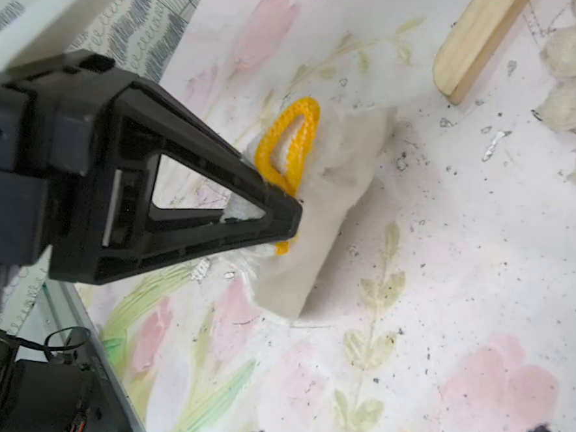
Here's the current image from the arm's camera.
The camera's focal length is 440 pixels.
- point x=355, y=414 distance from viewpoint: 24.8 cm
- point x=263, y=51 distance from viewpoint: 49.9 cm
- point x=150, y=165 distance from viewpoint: 17.0 cm
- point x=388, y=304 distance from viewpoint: 25.5 cm
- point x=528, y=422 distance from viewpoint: 17.5 cm
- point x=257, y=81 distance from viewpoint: 48.2 cm
